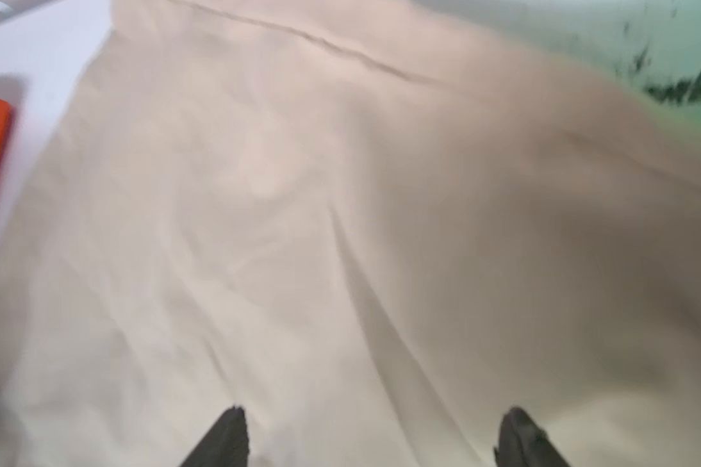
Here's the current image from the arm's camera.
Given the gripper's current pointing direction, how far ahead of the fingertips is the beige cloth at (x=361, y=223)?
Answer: The beige cloth at (x=361, y=223): 9.6cm.
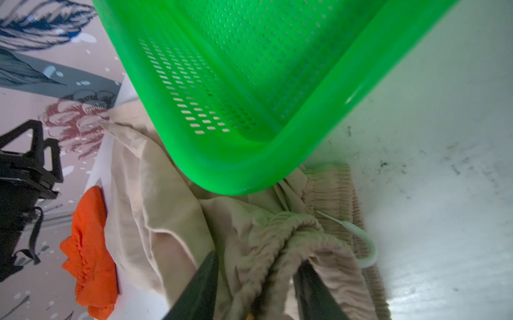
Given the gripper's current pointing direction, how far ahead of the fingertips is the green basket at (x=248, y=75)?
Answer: The green basket at (x=248, y=75): 15.3cm.
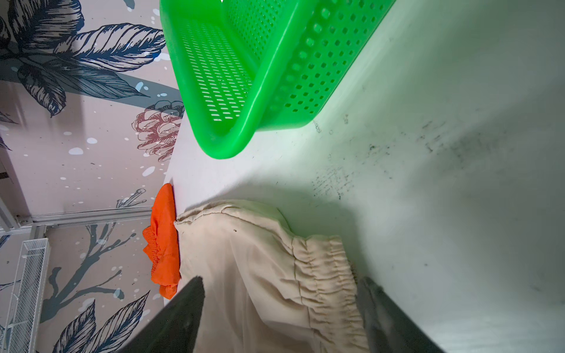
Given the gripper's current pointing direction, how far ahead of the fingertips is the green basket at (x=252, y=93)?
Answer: The green basket at (x=252, y=93): 5.5cm.
